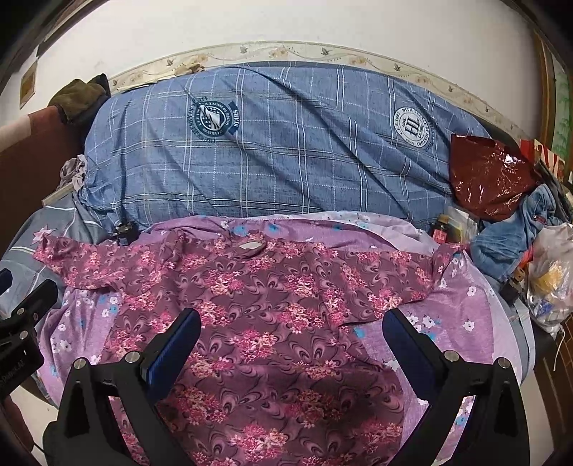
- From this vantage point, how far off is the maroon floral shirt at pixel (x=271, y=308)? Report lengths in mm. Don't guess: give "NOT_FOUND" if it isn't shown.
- ~339 mm
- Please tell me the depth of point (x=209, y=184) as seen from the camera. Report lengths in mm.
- ~519 mm
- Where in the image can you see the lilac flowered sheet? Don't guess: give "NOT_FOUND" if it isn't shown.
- (x=462, y=312)
